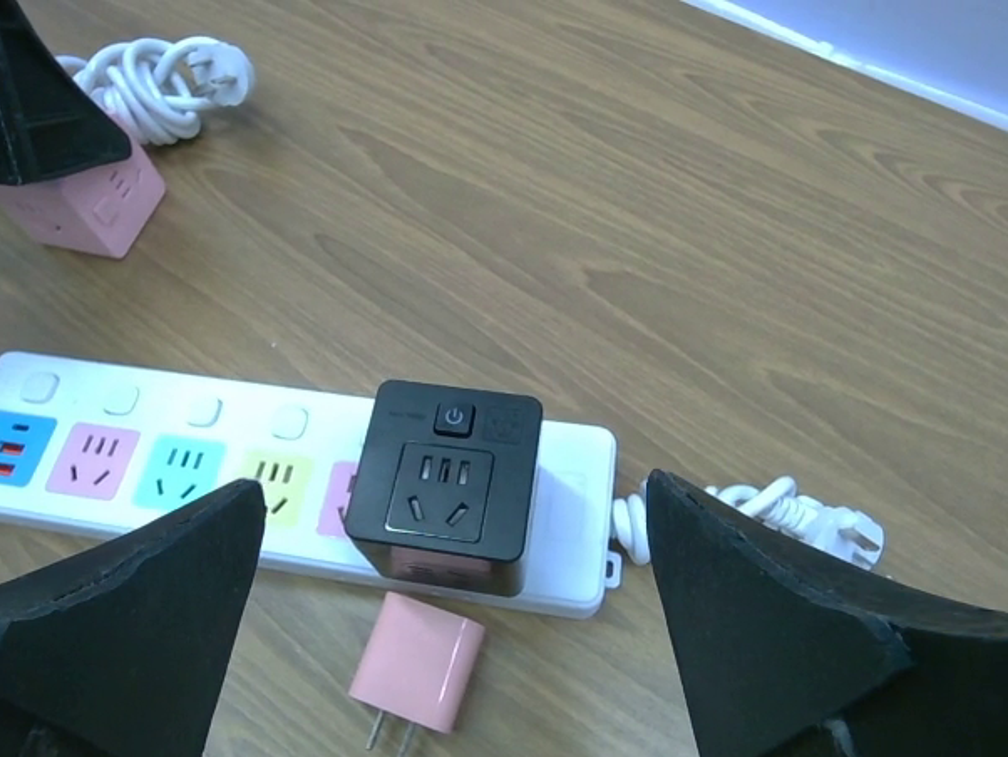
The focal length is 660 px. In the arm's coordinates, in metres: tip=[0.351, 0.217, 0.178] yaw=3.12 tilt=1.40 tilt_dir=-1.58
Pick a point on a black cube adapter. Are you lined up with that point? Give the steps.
Black cube adapter: pixel (444, 489)
Where the gripper would land, going straight down: (479, 620)
Gap right in the image ~ -0.009 m
Gap up in the image ~ 0.028 m
Image right, in the arm's axes = (cos(yaw), sin(yaw)) = (cos(3.12), sin(3.12)) = (-1.000, 0.022)
Image up, in the arm's axes = (-sin(yaw), cos(yaw)) = (-0.022, -1.000)
Move = gap right * image right + gap up * image up = -0.009 * (-1.000, 0.022) + 0.028 * (-0.022, -1.000) = (0.008, -0.028) m
Target = tip + move = (0.351, 0.217) + (0.008, -0.028) = (0.359, 0.189) m
Length of the move = sqrt(0.008**2 + (-0.028)**2) = 0.029 m
Lined up (within 0.02 m)? 0.029 >= 0.02, so no
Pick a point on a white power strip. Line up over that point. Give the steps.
White power strip: pixel (121, 444)
Where the gripper would land, going straight down: (479, 620)
Gap right in the image ~ -0.161 m
Gap up in the image ~ 0.077 m
Image right, in the arm's axes = (cos(yaw), sin(yaw)) = (cos(3.12), sin(3.12)) = (-1.000, 0.022)
Image up, in the arm's axes = (-sin(yaw), cos(yaw)) = (-0.022, -1.000)
Move = gap right * image right + gap up * image up = -0.161 * (-1.000, 0.022) + 0.077 * (-0.022, -1.000) = (0.159, -0.081) m
Target = tip + move = (0.351, 0.217) + (0.159, -0.081) = (0.510, 0.136) m
Length of the move = sqrt(0.159**2 + (-0.081)**2) = 0.178 m
Already lined up (within 0.02 m)? 0.178 >= 0.02, so no
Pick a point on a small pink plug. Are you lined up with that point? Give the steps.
Small pink plug: pixel (417, 660)
Where the gripper would land, going straight down: (479, 620)
Gap right in the image ~ -0.024 m
Gap up in the image ~ -0.015 m
Image right, in the arm's axes = (cos(yaw), sin(yaw)) = (cos(3.12), sin(3.12)) = (-1.000, 0.022)
Image up, in the arm's axes = (-sin(yaw), cos(yaw)) = (-0.022, -1.000)
Move = gap right * image right + gap up * image up = -0.024 * (-1.000, 0.022) + (-0.015) * (-0.022, -1.000) = (0.024, 0.014) m
Target = tip + move = (0.351, 0.217) + (0.024, 0.014) = (0.375, 0.231) m
Length of the move = sqrt(0.024**2 + 0.014**2) = 0.028 m
Lined up (within 0.02 m)? 0.028 >= 0.02, so no
